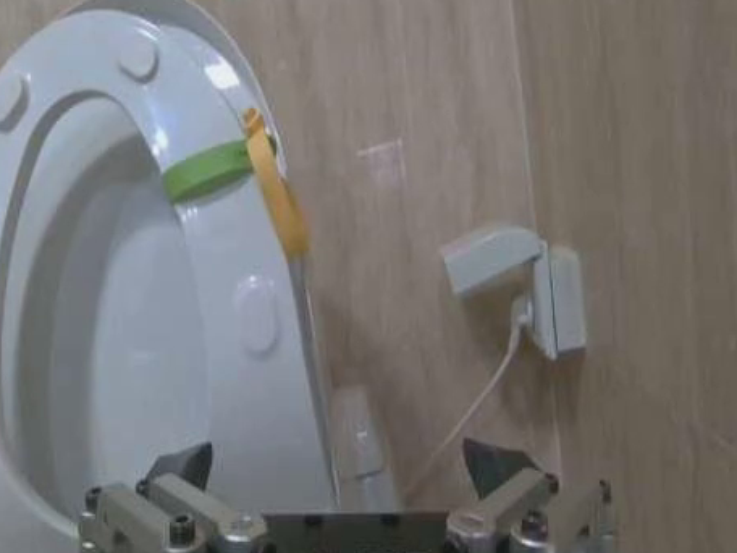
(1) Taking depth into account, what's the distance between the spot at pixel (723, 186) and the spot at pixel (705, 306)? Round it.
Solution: 7 cm
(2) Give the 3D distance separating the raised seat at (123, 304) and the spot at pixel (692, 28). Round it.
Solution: 47 cm
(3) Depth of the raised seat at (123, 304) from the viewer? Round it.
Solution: 47 cm
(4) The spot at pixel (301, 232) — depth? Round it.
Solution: 40 cm
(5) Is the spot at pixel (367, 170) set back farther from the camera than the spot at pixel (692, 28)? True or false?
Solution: True
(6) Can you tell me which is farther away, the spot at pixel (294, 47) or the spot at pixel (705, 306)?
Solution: The spot at pixel (294, 47)
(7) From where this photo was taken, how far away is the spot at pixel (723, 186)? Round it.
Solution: 35 cm
